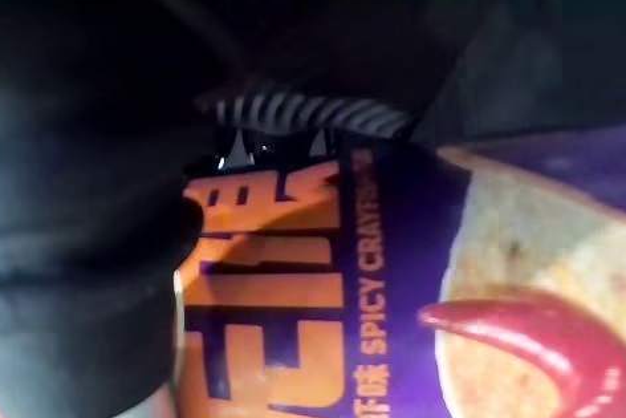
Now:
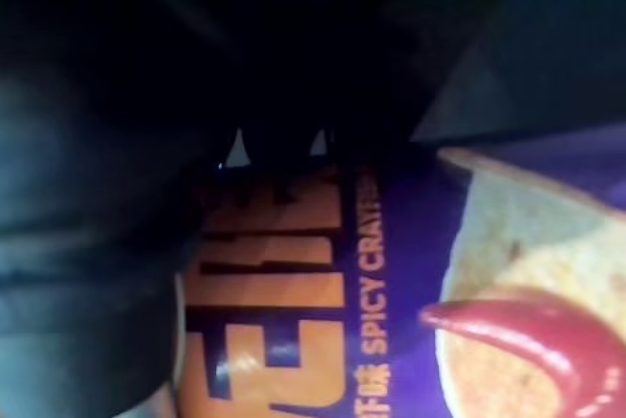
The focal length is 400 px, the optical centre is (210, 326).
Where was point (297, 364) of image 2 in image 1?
moved
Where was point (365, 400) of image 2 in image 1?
moved
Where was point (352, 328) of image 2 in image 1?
moved
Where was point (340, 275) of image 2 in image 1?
moved
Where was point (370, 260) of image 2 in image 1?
moved
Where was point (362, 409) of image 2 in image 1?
moved
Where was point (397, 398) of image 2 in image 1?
moved
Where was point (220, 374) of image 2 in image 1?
moved
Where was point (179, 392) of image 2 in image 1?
on the gripper
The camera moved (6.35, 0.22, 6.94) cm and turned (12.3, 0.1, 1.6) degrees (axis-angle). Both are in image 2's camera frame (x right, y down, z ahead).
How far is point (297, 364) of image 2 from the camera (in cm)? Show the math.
Same point in image 1: it moved, so can't triangulate
Estimated depth ≈ 7.4 cm
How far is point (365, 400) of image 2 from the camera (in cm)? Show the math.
Same point in image 1: it moved, so can't triangulate
Estimated depth ≈ 7.3 cm
